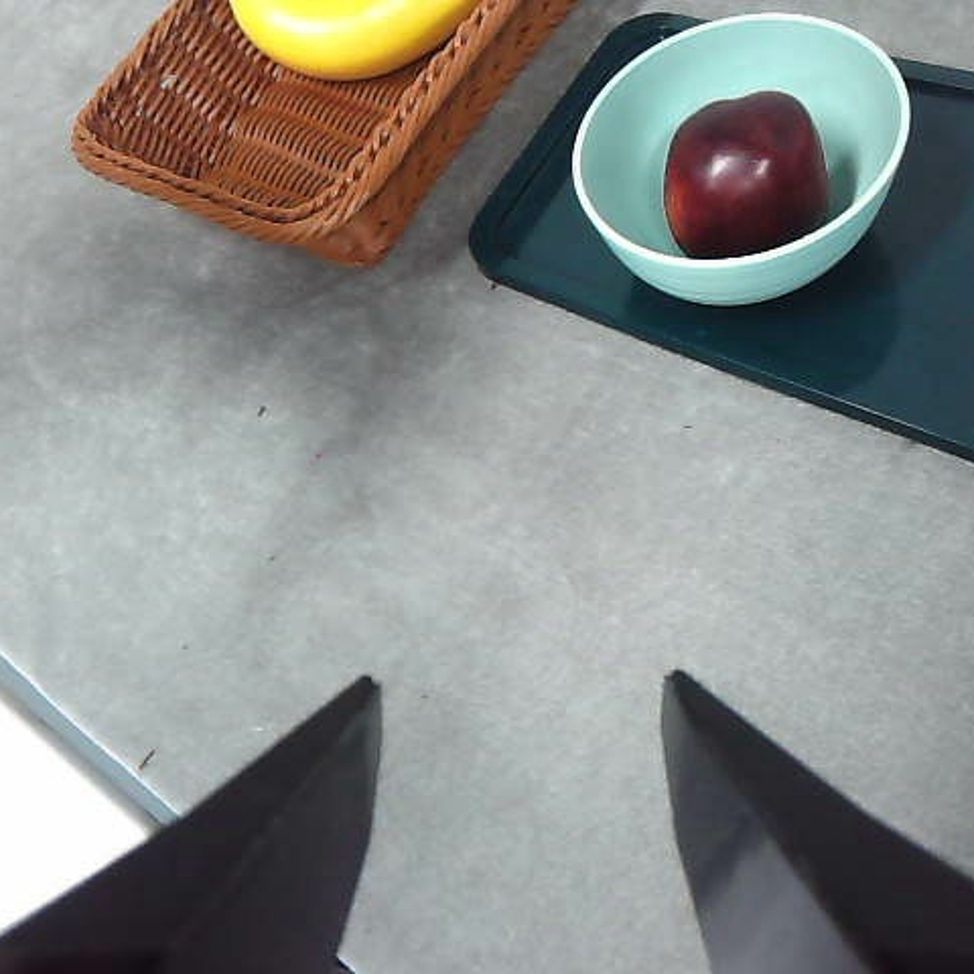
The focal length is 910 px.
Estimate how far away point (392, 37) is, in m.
0.45
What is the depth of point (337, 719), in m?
0.11
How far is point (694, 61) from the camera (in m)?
0.37
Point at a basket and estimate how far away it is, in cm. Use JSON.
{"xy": [279, 153], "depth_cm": 48.8}
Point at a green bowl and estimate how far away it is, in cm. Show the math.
Location: (822, 61)
Edges: (613, 252), (881, 51)
Size in pixels = sqrt((881 - 613)^2 + (252 - 51)^2) = 335 px
Actual size: about 11.7 cm
Depth = focal length * actual size / size in pixels = 910 * 11.7 / 335 = 31.8 cm
